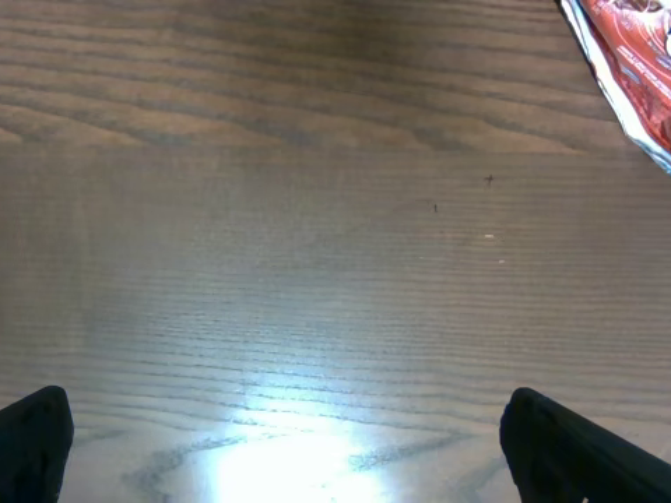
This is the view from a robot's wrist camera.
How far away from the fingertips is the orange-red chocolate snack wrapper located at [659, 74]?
32 cm.
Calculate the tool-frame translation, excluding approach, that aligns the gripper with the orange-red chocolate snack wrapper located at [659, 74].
Right: 23 cm and up: 5 cm.
